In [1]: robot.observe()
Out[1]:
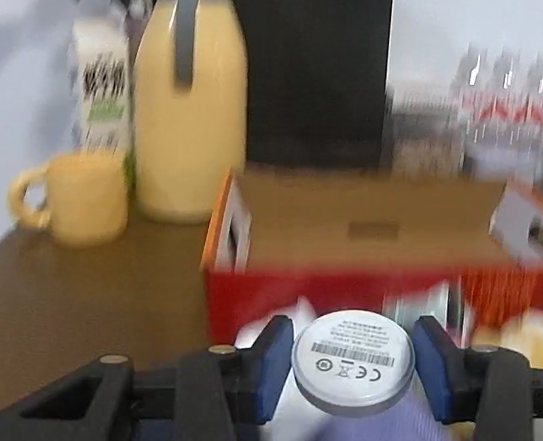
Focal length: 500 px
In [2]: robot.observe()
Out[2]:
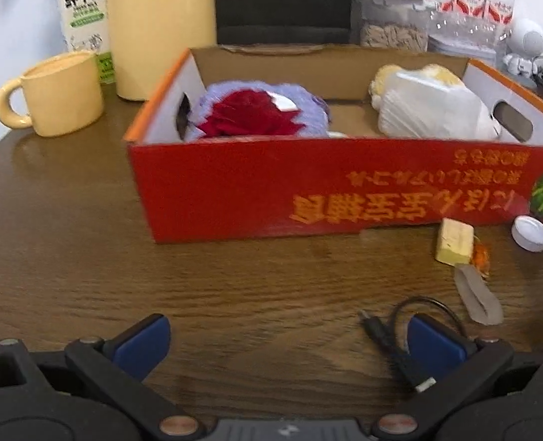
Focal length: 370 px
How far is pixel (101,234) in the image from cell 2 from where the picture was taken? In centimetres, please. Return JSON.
{"result_cm": 23.6}

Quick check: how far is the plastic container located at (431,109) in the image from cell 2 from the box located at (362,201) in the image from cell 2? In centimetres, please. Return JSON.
{"result_cm": 12.7}

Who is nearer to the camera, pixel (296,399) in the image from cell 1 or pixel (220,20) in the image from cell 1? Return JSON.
{"result": "pixel (296,399) in the image from cell 1"}

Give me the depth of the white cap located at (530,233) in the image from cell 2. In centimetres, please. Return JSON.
{"result_cm": 21.3}

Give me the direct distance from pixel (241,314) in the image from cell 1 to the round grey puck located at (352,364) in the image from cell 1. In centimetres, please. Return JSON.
{"result_cm": 21.3}

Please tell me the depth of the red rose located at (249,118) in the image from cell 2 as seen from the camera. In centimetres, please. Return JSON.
{"result_cm": 19.7}

